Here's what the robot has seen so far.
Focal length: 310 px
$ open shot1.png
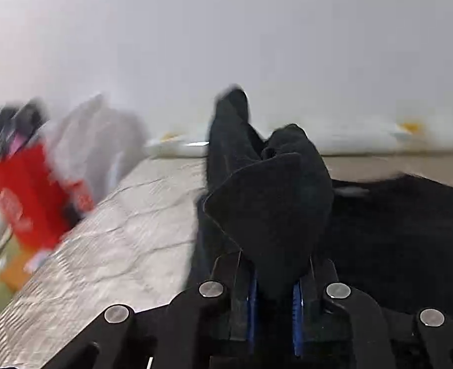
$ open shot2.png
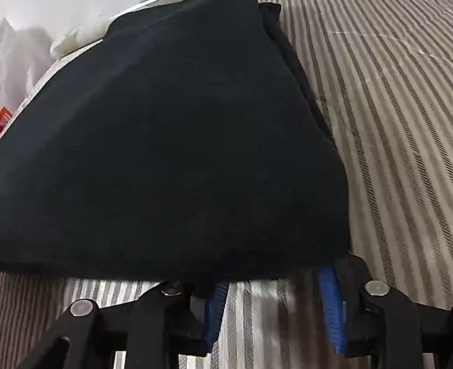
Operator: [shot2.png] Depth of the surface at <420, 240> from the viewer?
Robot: Approximately 4.0 inches
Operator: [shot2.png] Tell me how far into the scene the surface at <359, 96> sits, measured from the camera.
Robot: Approximately 6.6 inches
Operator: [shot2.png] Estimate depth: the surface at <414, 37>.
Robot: Approximately 7.3 inches
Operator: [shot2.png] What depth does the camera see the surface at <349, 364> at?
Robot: Approximately 3.4 inches
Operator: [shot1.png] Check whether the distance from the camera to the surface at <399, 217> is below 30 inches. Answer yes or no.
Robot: Yes
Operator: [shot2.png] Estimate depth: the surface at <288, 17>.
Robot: Approximately 11.1 inches
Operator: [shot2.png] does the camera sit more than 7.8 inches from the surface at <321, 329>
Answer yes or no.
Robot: No
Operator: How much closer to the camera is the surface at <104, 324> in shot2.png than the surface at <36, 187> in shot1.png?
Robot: 22.2 inches
